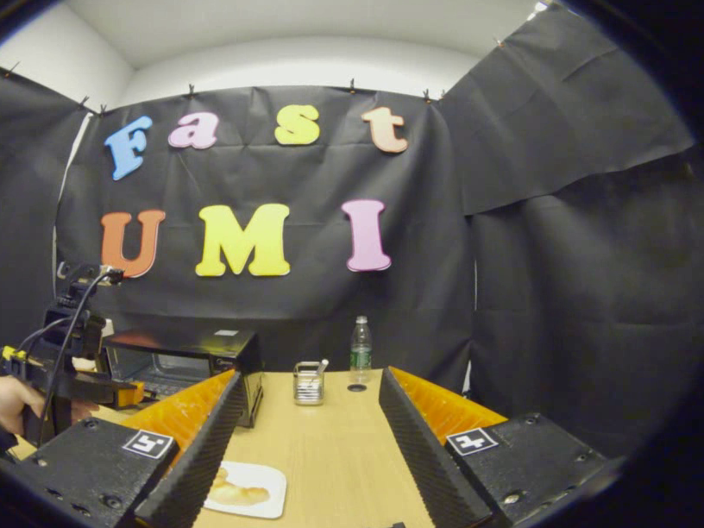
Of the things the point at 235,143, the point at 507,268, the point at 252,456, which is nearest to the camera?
the point at 252,456

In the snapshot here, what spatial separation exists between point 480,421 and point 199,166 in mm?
1212

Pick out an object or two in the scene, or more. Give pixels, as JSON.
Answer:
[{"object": "white plate", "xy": [271, 506]}, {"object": "pastry", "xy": [235, 494]}]

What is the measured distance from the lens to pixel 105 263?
80.2cm

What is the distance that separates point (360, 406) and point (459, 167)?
1.104 meters

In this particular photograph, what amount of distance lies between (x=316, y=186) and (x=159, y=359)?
0.874m

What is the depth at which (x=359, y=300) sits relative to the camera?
38.78 inches

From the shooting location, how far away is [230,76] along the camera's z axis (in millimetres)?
1058

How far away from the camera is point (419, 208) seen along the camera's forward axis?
42.45 inches

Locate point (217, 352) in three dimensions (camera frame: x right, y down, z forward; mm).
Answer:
(-232, 180, 423)

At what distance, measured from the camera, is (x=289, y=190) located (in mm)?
1017

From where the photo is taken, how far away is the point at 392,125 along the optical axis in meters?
1.116

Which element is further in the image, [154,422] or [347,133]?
[347,133]

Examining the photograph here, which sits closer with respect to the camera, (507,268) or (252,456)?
(252,456)

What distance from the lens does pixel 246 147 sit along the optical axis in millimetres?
1003

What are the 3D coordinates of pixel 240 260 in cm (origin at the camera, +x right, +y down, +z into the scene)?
(-40.7, -1.3, 95.2)

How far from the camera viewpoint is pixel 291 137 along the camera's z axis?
3.425 ft

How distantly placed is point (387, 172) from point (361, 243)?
37.0cm
